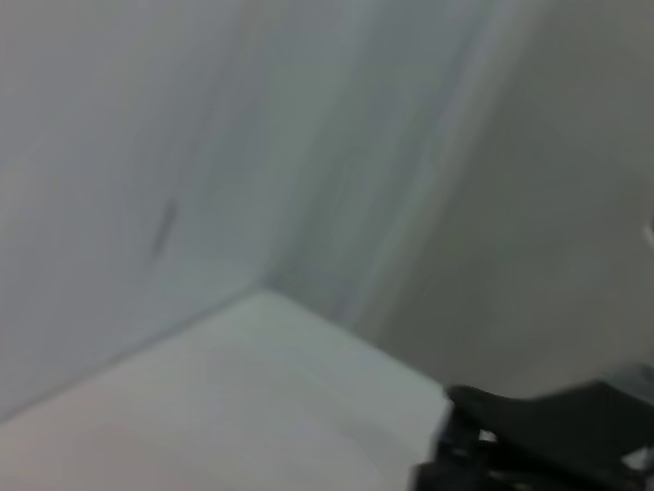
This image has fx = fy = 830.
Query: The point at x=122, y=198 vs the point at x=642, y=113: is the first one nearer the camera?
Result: Yes.
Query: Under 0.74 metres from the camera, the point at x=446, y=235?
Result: No.
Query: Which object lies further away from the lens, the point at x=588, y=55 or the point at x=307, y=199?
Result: The point at x=588, y=55.
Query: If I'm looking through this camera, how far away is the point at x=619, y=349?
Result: ~1.6 metres.
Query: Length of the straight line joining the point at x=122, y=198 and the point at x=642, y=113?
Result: ~1.2 metres.
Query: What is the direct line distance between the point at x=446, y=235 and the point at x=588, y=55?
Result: ~0.4 metres.
